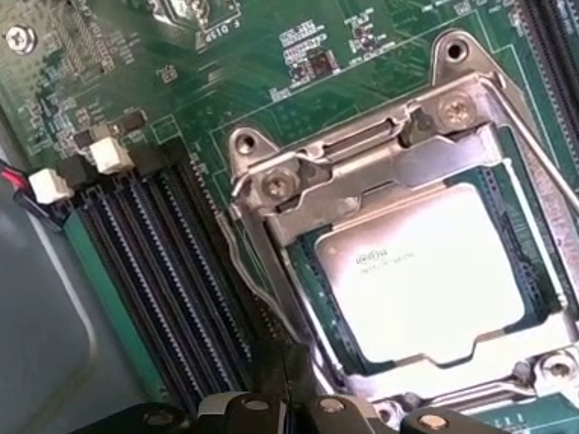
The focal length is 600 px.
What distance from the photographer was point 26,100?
0.544 feet

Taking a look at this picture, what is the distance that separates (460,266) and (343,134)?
0.043 metres

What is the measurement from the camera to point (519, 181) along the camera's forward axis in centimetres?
14.6

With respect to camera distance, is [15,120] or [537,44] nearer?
[537,44]

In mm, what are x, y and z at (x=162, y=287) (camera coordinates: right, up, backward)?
(-37, -20, -172)

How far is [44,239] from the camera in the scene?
169mm

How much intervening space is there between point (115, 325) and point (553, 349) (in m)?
0.121

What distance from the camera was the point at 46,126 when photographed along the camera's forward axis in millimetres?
167

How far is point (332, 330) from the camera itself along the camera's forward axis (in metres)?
0.164

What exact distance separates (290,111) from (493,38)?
0.051 metres

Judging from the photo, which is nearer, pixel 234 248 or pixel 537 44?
pixel 537 44

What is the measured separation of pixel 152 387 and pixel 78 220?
0.057 meters

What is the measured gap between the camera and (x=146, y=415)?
10.4 cm

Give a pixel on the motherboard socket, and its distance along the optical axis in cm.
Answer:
(272, 184), 15.5 cm

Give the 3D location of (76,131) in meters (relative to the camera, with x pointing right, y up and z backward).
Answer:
(-0.061, 0.025, -0.166)

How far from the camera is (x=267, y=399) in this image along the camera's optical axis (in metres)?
0.113

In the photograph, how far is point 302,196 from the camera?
153mm

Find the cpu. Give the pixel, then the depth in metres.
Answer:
[428, 275], 0.152 metres
